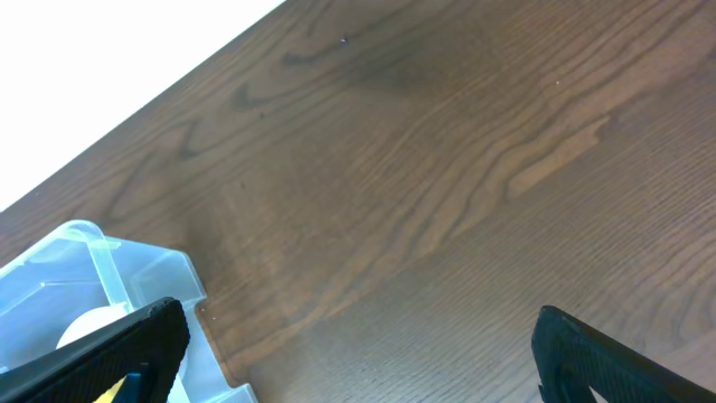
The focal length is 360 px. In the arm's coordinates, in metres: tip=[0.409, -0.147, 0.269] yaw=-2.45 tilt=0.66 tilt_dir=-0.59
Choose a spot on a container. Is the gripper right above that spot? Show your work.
Container: pixel (85, 270)
Where the gripper would land: (415, 288)
Error right in the image ≈ -0.322 m
Error up in the image ≈ 0.016 m
Image right, in the arm's axes = (cos(yaw), sin(yaw)) = (cos(-2.45), sin(-2.45)) = (-0.770, -0.638)
Image up, in the arm's axes = (-sin(yaw), cos(yaw)) = (0.638, -0.770)
Move = error right · image right + error up · image up = -0.322 · (-0.770, -0.638) + 0.016 · (0.638, -0.770) = (0.258, 0.193) m
New position = tip + move = (0.409, -0.147) + (0.258, 0.193) = (0.667, 0.046) m
Distance to move = √(0.258² + 0.193²) = 0.322 m
Lined up (within 0.02 m)? 0.322 ≥ 0.02, so no
